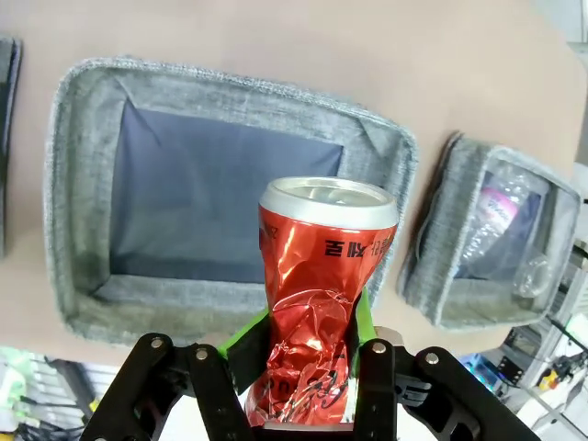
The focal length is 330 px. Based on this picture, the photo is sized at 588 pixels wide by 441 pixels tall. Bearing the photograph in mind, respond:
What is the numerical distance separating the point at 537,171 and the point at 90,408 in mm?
797

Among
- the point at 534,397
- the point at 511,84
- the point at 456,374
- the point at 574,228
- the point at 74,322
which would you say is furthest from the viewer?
the point at 534,397

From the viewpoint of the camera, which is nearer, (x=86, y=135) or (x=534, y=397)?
(x=86, y=135)

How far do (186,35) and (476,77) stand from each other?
0.33 metres

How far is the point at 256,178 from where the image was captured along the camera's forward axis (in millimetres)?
304

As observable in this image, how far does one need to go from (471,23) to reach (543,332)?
4.642 feet

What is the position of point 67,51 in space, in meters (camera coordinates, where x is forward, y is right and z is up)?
(0.213, -0.201, 0.151)

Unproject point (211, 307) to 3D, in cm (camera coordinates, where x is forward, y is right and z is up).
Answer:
(33.0, -8.9, -8.5)

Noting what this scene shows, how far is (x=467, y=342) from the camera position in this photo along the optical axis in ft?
1.70

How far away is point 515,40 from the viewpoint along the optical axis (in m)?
0.34

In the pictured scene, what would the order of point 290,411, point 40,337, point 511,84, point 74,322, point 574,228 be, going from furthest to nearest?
point 574,228, point 511,84, point 40,337, point 74,322, point 290,411

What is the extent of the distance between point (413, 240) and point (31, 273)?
435 mm

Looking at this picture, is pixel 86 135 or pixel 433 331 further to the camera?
pixel 433 331

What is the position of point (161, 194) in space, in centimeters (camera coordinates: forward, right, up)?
(28.1, -12.2, 2.7)

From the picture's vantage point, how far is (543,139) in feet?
1.37

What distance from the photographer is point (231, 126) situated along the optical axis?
0.28m

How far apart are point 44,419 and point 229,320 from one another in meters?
0.53

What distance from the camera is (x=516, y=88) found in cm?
37.0

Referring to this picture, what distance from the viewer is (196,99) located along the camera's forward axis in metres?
0.26

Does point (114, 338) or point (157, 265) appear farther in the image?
point (157, 265)

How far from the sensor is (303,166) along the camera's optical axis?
0.31m

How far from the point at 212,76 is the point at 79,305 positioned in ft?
0.73

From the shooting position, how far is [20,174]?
0.761 ft
